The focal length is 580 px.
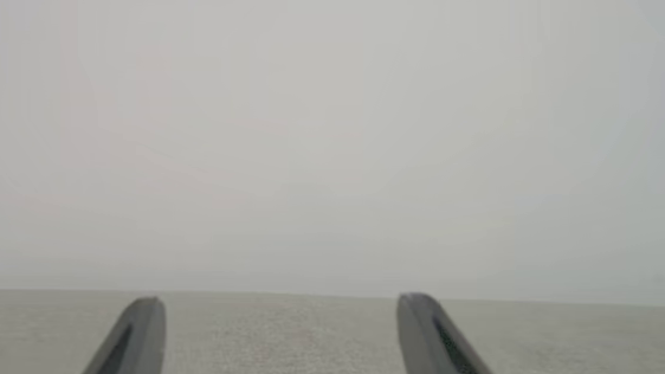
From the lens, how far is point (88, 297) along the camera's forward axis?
44.9 cm

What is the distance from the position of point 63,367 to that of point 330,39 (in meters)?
0.382

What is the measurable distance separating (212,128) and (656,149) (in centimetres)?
51.1

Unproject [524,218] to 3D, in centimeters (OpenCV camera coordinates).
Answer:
(22.3, 3.7, 70.1)

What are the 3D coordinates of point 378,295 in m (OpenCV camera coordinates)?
(0.053, 0.128, 0.690)

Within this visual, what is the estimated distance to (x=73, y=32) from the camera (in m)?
0.521

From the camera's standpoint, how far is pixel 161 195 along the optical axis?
594mm

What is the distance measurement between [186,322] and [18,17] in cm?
31.9

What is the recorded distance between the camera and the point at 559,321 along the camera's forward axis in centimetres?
49.0

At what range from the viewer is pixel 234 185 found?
608mm

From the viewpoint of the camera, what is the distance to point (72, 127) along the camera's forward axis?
0.552 m

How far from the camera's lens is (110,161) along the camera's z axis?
0.571 meters

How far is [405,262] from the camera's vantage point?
26.98 inches

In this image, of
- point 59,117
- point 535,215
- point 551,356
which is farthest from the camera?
point 535,215

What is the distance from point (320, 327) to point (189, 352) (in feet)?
0.324

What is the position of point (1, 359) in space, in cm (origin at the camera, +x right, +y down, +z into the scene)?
(-20.9, 10.8, 34.6)

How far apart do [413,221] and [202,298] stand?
0.292 m

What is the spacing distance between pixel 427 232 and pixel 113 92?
1.221 ft

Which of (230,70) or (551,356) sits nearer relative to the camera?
(551,356)

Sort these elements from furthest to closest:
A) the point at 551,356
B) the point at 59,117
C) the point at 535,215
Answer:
the point at 535,215
the point at 59,117
the point at 551,356

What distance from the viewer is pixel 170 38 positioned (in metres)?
0.542

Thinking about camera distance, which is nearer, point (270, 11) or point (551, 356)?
point (551, 356)
